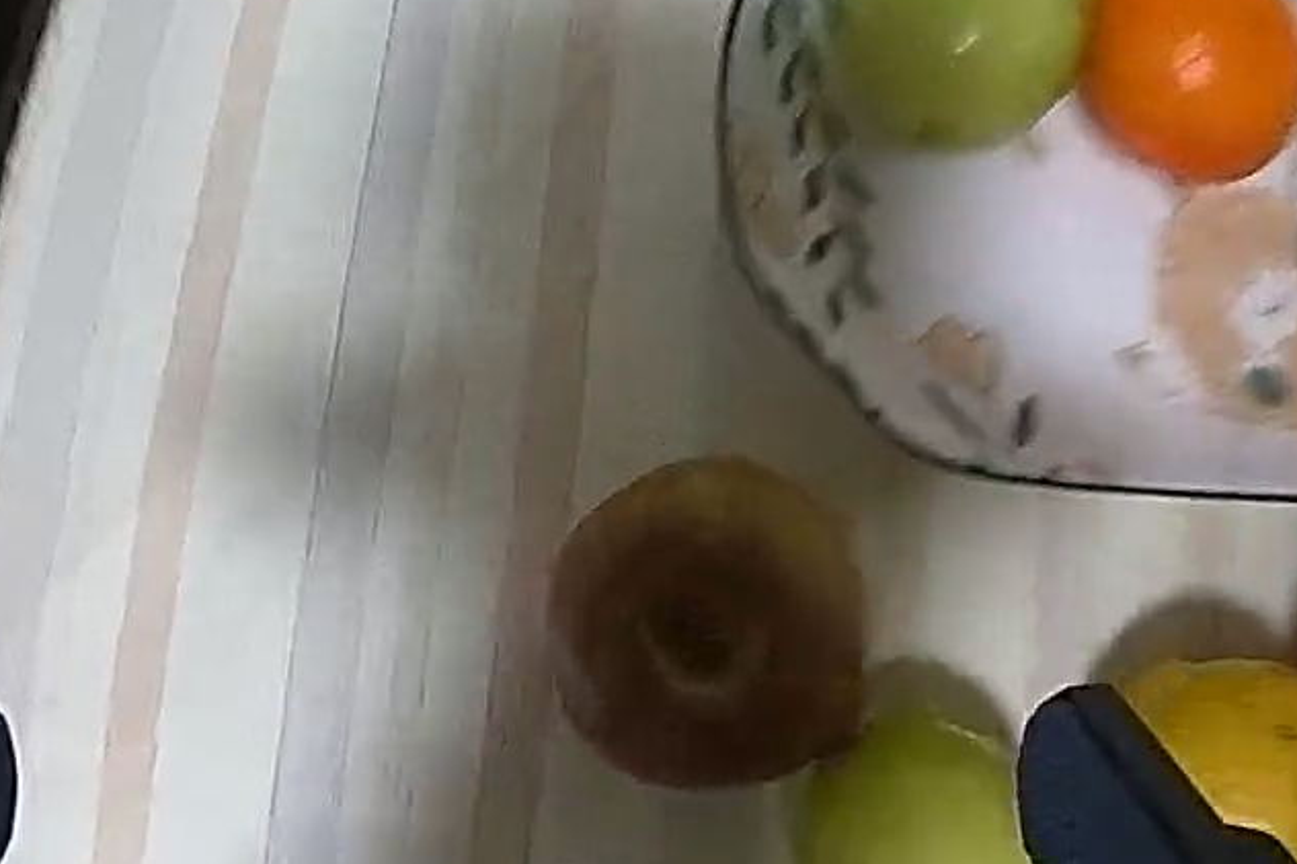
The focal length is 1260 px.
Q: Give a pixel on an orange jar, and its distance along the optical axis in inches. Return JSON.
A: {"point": null, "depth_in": null}
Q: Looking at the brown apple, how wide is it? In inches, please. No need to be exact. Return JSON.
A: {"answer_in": 2}
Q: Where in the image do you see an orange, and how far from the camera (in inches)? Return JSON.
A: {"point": [1195, 54], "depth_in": 9}
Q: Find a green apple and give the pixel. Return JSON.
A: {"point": [955, 15]}
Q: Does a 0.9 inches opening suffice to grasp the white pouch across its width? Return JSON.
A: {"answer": null}
